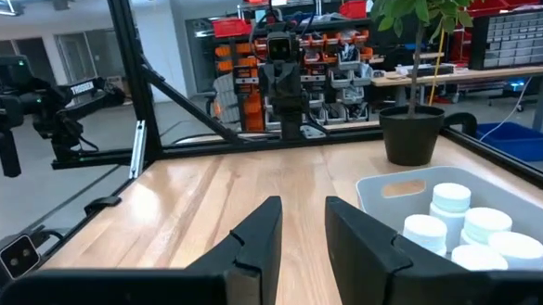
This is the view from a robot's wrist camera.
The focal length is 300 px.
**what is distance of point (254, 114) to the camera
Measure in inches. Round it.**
Roughly 112 in.

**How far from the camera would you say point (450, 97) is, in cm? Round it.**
Roughly 373 cm.

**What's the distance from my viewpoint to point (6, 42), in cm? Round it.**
Roughly 449 cm.

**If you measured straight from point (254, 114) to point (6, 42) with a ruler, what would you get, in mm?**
Roughly 4350 mm.

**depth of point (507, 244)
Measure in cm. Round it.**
Roughly 24 cm.

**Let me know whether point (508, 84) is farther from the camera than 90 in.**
Yes.

